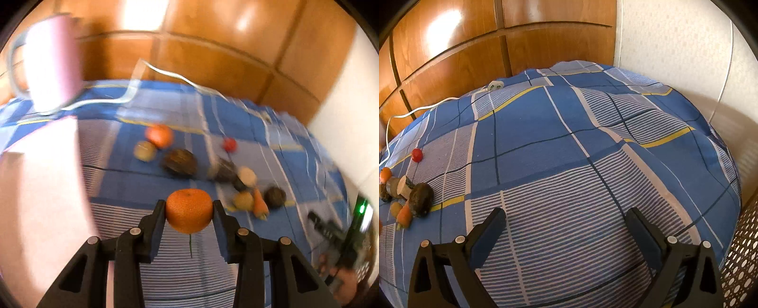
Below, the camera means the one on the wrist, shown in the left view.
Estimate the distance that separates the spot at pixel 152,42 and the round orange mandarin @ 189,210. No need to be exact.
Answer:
~44 centimetres.
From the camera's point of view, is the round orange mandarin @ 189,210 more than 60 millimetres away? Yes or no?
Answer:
Yes.
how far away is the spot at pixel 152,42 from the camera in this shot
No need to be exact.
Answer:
~30 centimetres.
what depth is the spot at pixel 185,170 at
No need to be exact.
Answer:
~19 centimetres.
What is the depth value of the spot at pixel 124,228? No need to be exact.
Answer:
~14 centimetres.
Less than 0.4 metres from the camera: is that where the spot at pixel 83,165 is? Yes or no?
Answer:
Yes.
